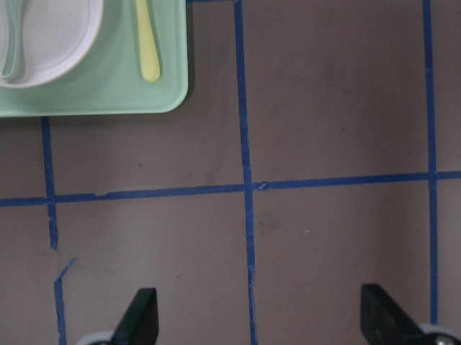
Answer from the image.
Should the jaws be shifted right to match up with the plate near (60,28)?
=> no
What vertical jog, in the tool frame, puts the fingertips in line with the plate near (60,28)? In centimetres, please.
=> up by 20.6 cm
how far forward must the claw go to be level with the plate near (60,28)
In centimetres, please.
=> 26.0 cm
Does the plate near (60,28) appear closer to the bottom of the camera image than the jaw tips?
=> no
